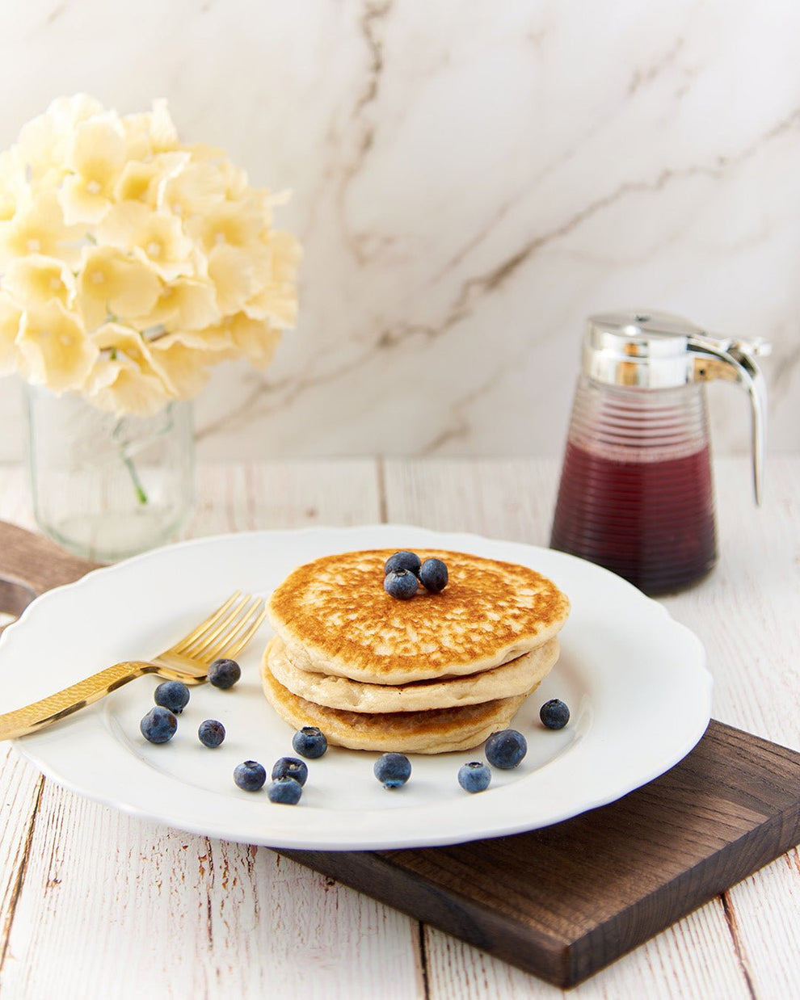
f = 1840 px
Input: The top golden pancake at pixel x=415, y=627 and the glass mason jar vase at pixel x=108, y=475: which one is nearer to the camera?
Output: top golden pancake
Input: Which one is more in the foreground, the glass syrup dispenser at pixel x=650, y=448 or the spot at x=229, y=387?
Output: glass syrup dispenser at pixel x=650, y=448
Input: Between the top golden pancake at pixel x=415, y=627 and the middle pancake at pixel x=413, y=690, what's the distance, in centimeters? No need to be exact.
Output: 3
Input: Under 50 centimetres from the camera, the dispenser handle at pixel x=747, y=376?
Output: nope
